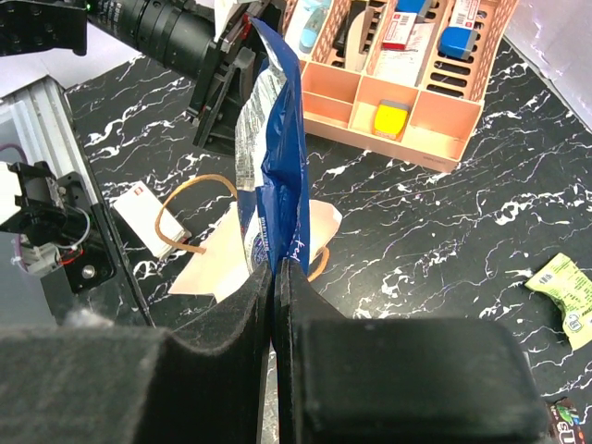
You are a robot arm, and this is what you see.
How far is point <557, 228> from me, looking through this camera? -> around 50.3 centimeters
How far is point <566, 43> from me, looking through this camera? -> around 53.4 centimeters
How far is point <359, 197> from me, looking through this camera? -> around 54.3 centimeters
How far is point <578, 85> from me, looking through this camera? -> around 54.2 centimeters
How far is point <571, 173> from me, looking through this camera? -> around 52.3 centimeters
